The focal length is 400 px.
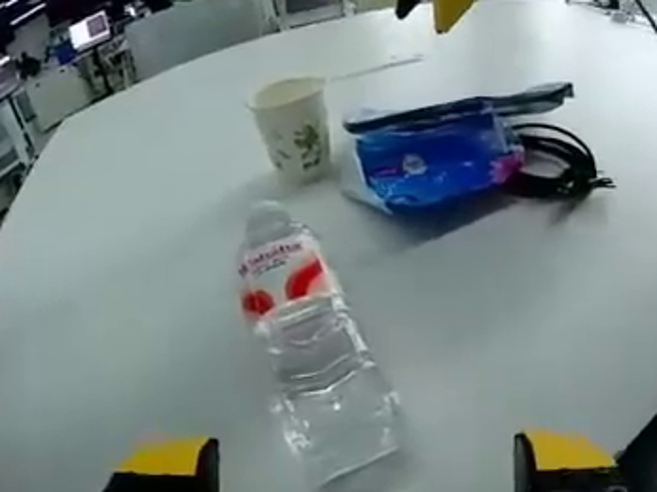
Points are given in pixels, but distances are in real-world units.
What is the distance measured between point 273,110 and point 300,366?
0.705ft

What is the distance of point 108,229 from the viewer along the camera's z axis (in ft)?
1.233

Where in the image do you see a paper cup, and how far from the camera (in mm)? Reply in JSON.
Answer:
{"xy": [292, 123], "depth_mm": 315}

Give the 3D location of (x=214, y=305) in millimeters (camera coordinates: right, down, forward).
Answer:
(-79, 40, 265)

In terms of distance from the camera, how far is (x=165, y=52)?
1.112 meters

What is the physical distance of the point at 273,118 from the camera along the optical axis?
0.311m

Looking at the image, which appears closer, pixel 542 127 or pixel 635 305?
pixel 635 305

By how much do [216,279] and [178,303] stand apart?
0.034 metres

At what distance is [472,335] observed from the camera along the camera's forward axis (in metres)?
0.208

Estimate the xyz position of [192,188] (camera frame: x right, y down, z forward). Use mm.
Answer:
(-143, -61, 399)

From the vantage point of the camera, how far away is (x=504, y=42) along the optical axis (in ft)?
2.134

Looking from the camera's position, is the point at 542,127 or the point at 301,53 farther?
the point at 301,53

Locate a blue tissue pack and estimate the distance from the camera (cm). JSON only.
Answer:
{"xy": [434, 152], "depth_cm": 30.4}

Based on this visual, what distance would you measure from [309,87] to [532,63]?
0.435 m

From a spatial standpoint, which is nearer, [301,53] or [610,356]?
[610,356]

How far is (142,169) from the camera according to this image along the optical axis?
47.2cm

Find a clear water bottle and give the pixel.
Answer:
[313,345]

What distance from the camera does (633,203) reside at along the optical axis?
0.856ft

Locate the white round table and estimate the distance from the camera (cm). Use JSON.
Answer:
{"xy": [127, 250], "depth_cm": 33.9}

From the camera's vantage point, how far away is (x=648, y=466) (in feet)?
0.404

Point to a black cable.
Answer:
(563,161)

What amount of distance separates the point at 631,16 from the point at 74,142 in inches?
70.48
